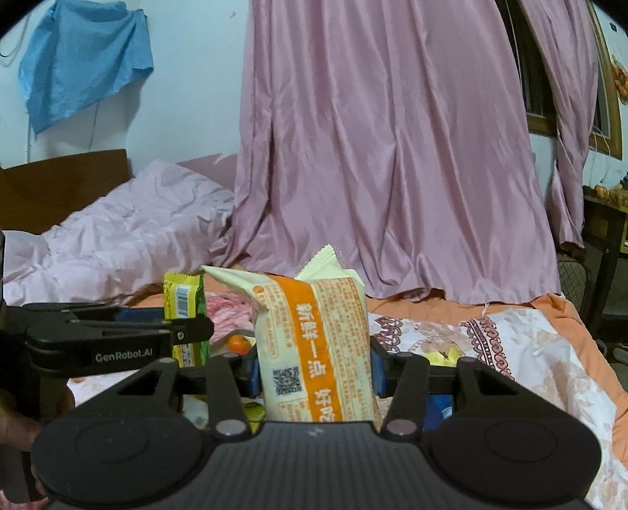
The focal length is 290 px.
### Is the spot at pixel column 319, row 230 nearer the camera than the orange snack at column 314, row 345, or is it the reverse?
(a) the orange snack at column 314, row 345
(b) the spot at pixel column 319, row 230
a

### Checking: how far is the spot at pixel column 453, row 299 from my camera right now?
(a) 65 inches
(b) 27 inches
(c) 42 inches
b

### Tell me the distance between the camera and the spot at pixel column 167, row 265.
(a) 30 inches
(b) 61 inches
a

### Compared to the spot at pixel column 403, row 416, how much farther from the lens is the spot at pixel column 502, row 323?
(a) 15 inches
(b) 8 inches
a

